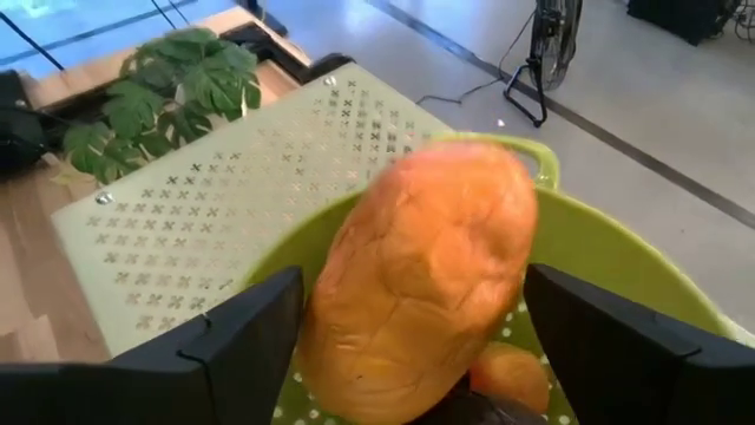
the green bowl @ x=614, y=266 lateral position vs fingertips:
7.1 centimeters to the right.
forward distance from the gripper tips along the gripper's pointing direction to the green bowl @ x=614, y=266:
2.5 centimeters.
